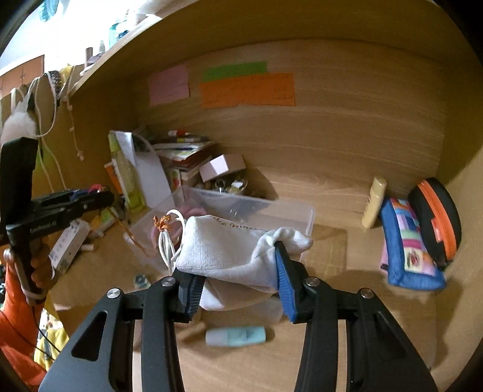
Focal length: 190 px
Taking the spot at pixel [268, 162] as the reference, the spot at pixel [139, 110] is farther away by 75 mm.
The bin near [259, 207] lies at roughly 306 mm from the camera.
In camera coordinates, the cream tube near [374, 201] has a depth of 265 mm.
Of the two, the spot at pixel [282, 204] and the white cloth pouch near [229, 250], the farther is the spot at pixel [282, 204].
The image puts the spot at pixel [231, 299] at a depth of 98 mm.
